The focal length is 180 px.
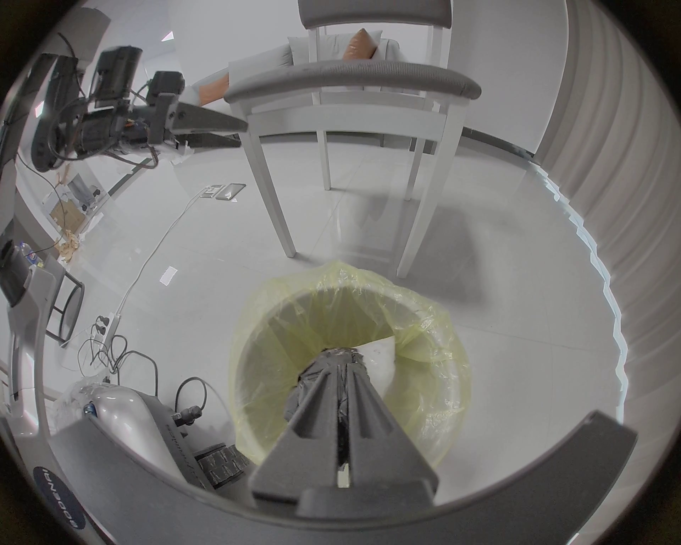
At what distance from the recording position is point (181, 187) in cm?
96.1

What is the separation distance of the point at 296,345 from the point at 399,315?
0.14 m

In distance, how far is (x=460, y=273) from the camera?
486 mm

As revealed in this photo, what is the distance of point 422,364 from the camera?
19.8 cm

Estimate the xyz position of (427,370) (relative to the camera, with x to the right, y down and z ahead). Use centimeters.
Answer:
(10.0, 11.1, 18.4)

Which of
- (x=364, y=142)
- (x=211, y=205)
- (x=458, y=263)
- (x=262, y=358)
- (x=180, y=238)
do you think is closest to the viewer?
(x=262, y=358)

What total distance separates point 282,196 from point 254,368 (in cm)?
73.7

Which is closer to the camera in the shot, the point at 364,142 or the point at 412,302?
the point at 412,302

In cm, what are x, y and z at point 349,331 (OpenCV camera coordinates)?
(1.4, 8.7, 27.0)

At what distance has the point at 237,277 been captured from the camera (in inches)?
20.48

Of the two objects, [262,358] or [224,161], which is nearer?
[262,358]

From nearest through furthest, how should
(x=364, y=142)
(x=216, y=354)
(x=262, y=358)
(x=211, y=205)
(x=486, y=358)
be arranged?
1. (x=262, y=358)
2. (x=486, y=358)
3. (x=216, y=354)
4. (x=211, y=205)
5. (x=364, y=142)

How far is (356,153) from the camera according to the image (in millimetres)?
958

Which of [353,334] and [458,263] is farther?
[458,263]

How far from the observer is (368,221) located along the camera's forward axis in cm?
62.3

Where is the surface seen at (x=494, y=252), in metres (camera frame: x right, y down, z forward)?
(0.535, -0.071, 0.520)

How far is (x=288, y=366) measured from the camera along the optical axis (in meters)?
0.21

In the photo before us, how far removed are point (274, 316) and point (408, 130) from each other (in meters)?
0.30

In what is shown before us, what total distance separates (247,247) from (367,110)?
54.1cm

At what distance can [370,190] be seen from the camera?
73.0 cm

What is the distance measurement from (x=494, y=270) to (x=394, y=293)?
0.52 metres

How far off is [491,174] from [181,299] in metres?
1.66

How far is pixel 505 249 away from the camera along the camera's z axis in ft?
1.73
